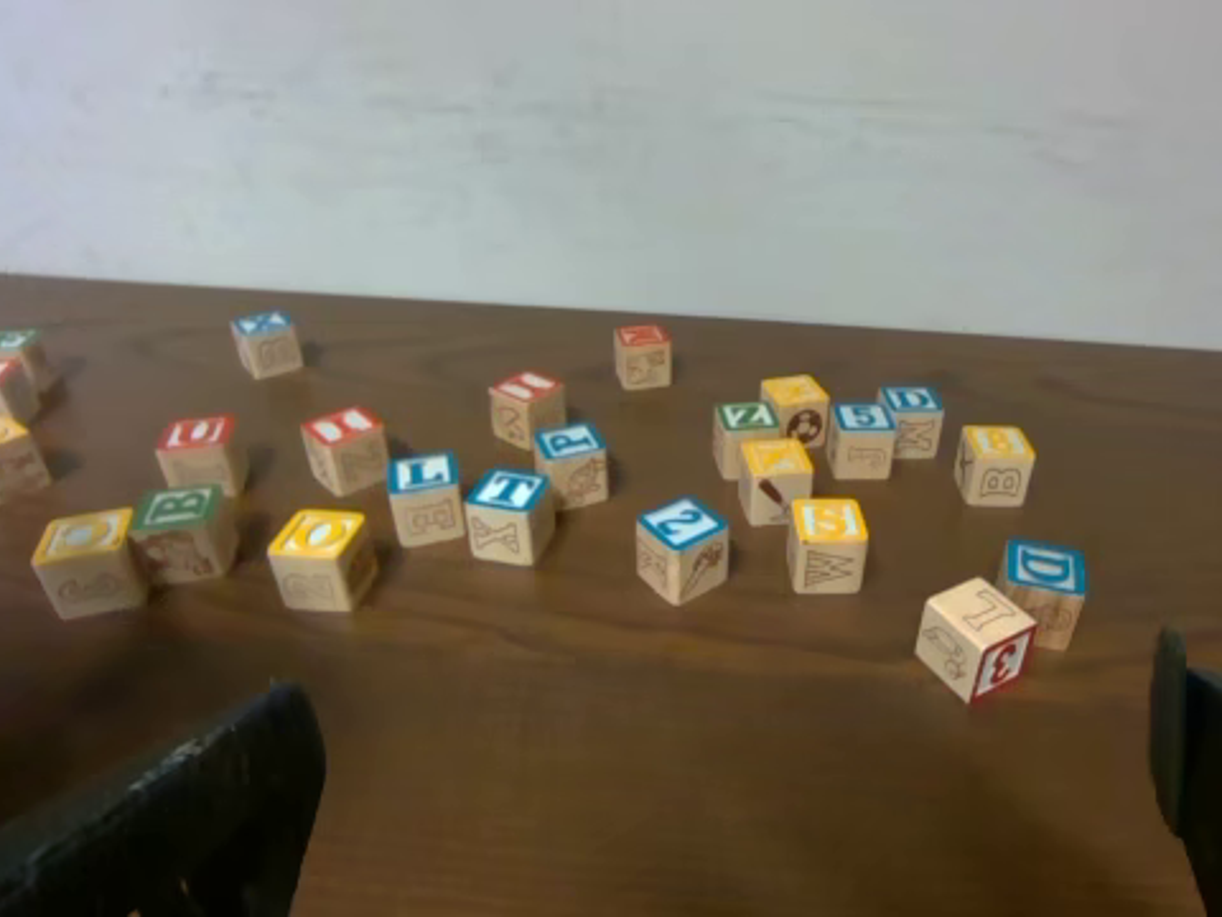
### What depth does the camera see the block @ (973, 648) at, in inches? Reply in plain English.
Seen from the camera, the block @ (973, 648) lies at a depth of 11.6 inches.

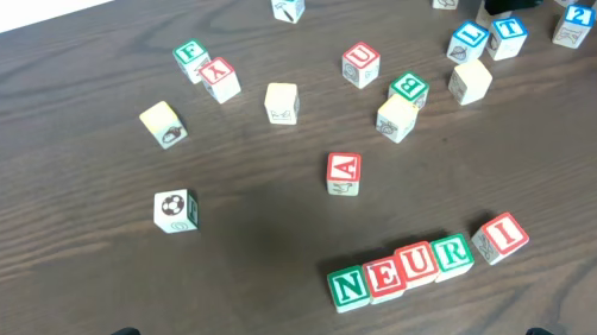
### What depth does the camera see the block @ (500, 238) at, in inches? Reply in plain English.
Seen from the camera, the block @ (500, 238) lies at a depth of 12.8 inches.

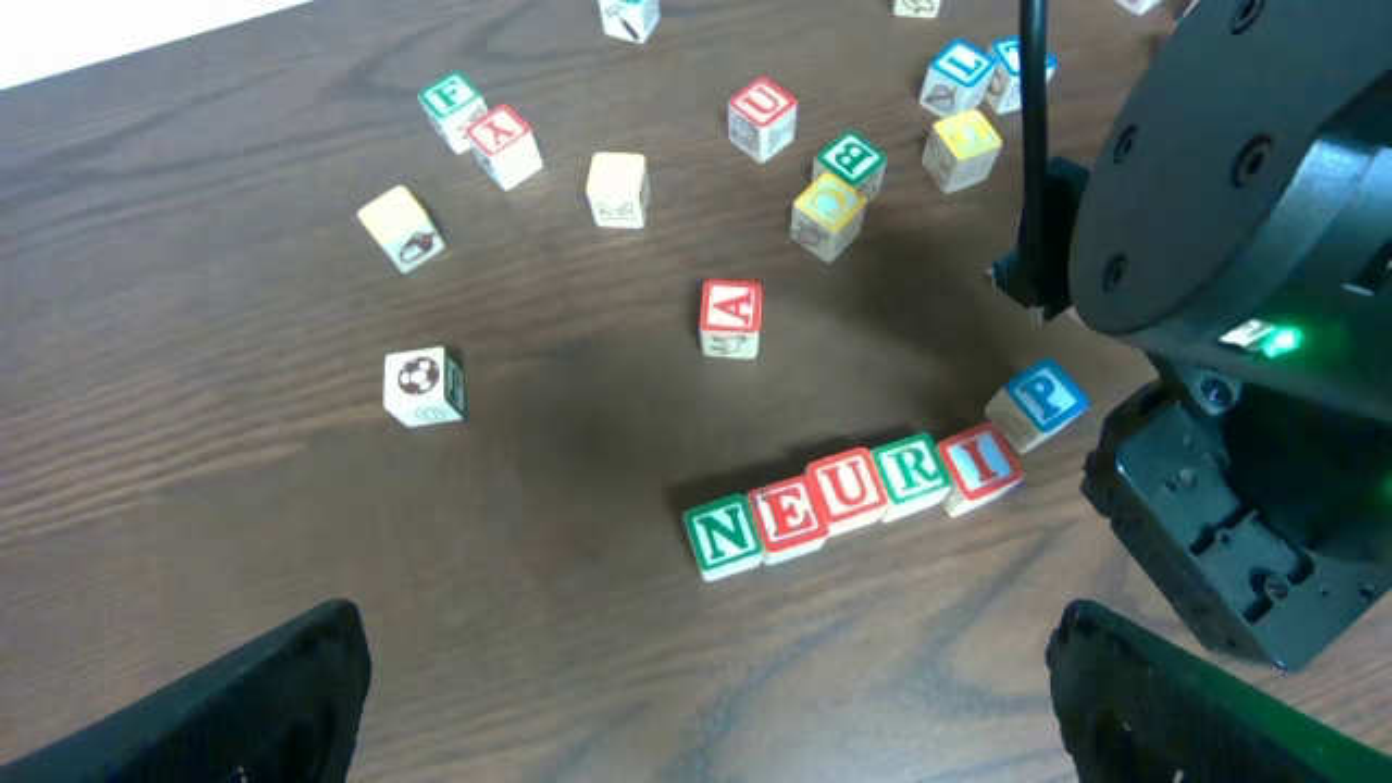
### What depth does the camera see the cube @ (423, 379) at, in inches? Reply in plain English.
Seen from the camera, the cube @ (423, 379) lies at a depth of 13.7 inches.

